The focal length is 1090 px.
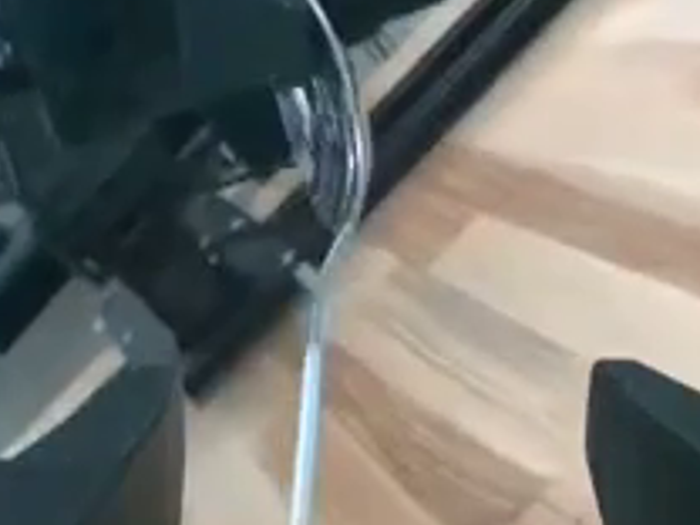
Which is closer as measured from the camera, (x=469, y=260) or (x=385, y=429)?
(x=385, y=429)

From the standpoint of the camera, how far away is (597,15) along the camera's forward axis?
2.154 feet

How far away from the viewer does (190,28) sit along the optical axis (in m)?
0.21

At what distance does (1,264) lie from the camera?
94.0 cm

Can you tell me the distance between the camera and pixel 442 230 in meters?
0.60

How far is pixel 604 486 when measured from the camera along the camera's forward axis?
0.350 feet

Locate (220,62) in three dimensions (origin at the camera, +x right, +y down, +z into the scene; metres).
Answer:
(-0.026, -0.040, 0.213)

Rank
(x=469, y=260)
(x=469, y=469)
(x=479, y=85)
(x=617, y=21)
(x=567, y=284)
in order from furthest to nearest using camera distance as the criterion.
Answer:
(x=479, y=85) > (x=617, y=21) > (x=469, y=260) > (x=567, y=284) > (x=469, y=469)

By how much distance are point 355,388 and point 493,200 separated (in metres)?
0.13

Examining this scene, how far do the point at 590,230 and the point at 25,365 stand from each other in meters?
0.62

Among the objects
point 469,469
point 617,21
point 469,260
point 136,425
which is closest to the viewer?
point 136,425

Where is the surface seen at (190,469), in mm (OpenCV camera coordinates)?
(-89, 113, 601)

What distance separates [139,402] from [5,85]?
0.17 meters

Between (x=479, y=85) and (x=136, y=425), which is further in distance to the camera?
(x=479, y=85)

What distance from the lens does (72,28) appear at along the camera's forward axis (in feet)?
0.75

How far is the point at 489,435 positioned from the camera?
45.4 cm

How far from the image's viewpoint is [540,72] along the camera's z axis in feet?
2.16

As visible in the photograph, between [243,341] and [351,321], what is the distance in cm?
8.9

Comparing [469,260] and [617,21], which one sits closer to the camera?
[469,260]

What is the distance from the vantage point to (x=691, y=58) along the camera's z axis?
553 millimetres

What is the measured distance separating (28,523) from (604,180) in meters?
0.48

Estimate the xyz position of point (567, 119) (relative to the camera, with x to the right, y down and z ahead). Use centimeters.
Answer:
(11.6, -7.8, 59.6)

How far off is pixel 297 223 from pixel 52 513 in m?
0.63
